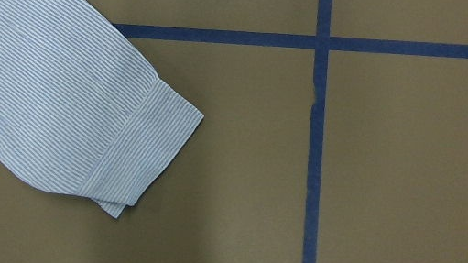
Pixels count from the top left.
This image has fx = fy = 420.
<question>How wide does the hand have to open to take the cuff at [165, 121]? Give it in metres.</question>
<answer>0.042</answer>
